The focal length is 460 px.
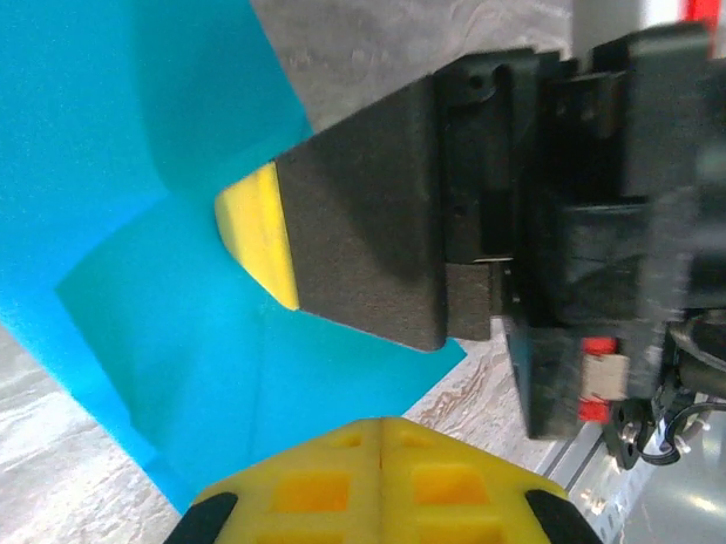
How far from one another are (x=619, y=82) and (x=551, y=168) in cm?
2.6

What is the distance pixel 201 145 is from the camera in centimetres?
12.9

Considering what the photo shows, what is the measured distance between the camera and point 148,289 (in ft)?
0.41

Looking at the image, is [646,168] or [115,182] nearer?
[646,168]

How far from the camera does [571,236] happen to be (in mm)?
68

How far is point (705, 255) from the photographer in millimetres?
87

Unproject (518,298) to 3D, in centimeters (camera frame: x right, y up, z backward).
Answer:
(3.1, -0.5, -9.0)

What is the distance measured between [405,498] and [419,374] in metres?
0.13

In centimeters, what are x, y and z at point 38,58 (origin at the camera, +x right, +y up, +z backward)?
(-7.5, 4.9, -10.6)

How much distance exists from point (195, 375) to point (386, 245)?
76 mm

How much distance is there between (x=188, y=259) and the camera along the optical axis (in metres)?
0.13

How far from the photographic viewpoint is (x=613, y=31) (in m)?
0.09

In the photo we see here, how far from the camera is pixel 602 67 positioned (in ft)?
0.25

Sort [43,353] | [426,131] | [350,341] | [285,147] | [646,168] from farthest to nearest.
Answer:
[350,341]
[285,147]
[43,353]
[426,131]
[646,168]

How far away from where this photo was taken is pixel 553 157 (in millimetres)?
90

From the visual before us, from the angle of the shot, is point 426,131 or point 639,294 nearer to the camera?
point 639,294

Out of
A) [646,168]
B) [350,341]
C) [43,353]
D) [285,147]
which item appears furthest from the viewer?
[350,341]

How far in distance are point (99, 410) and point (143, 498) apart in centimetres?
3.1

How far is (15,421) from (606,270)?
13.4 cm

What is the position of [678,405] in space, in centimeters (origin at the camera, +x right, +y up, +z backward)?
(23.1, -9.7, -32.9)

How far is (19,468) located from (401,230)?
11.0cm

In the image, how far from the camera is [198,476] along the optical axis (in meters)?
0.14

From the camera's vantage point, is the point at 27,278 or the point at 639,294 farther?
the point at 27,278
